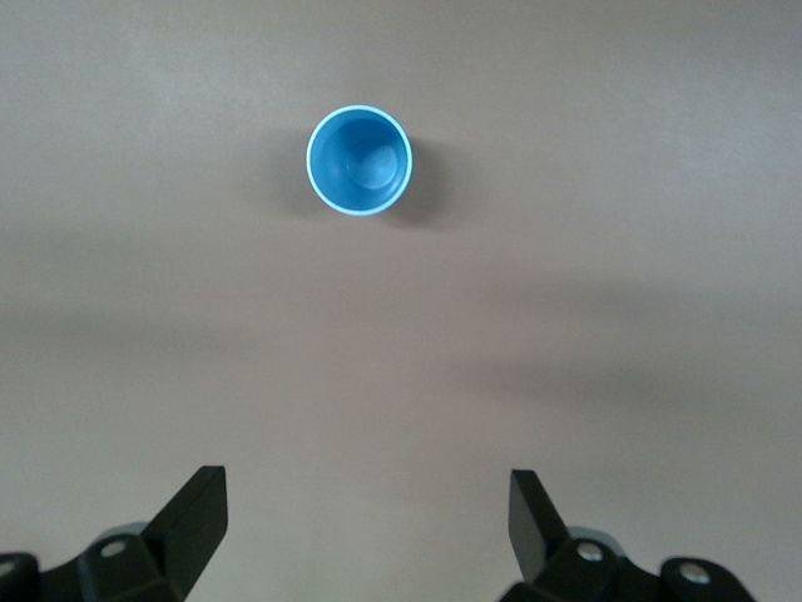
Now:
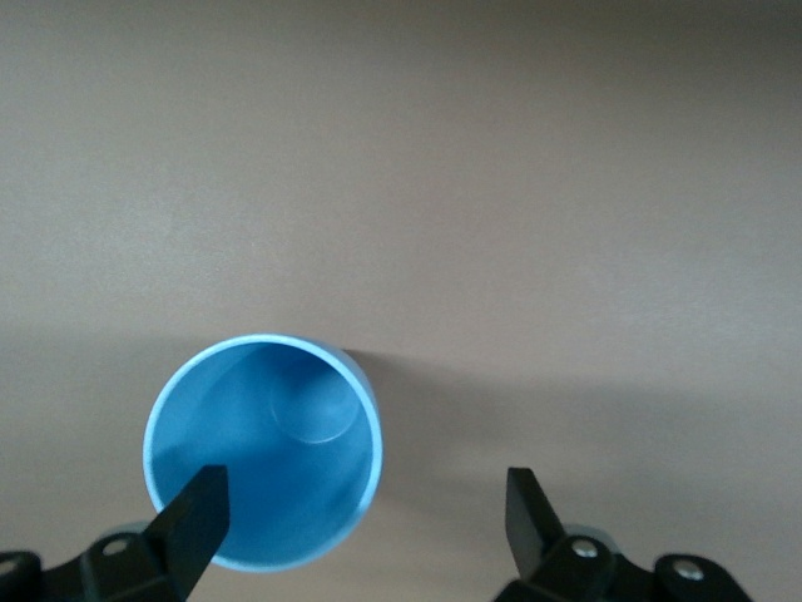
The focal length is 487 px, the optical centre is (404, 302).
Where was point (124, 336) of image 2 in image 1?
[256, 91]
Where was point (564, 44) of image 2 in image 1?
out of view
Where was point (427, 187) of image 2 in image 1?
out of view
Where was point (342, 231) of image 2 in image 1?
[383, 19]
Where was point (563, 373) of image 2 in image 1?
[516, 110]
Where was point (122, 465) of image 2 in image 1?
[261, 169]
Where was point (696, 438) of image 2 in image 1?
[593, 151]
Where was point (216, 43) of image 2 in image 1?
out of view
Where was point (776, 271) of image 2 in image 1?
[656, 42]
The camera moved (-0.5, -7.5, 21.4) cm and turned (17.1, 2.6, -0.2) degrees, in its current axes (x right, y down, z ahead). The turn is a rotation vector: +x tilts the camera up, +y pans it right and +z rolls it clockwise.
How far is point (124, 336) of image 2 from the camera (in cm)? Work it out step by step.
Match in image 1: (256, 91)
Lens distortion: small
Corrected for the turn = (256, 91) rotated by (-17.1, -2.6, 0.2) degrees = (244, 246)
Parallax in x = 244 - 124 = 120 px
Pixels from centre = 244 - 404 = -160 px
Depth = (focal length * move right - pixels from centre * move ahead) / parallax = (487 * (-0.5) - (-160) * 21.4) / 120 = (-243.5 - (-3424)) / 120 = 3180.5 / 120 = 26.5 cm
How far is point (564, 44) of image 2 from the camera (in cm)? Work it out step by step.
Match in image 1: out of view, so can't triangulate
Estimated depth: about 26.9 cm
